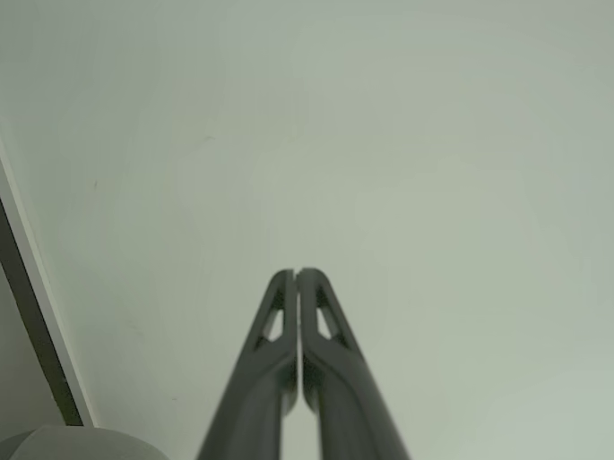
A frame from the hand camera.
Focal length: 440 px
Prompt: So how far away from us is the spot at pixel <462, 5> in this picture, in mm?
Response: roughly 554 mm

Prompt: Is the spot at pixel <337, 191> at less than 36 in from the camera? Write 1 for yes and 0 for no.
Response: 1

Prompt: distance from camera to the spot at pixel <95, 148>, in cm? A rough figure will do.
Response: roughly 63 cm

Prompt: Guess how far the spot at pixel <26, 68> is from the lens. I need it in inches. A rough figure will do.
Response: roughly 23 in

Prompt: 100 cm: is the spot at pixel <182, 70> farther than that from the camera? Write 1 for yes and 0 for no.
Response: 0

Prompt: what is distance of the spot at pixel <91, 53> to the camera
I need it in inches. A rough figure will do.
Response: roughly 23 in

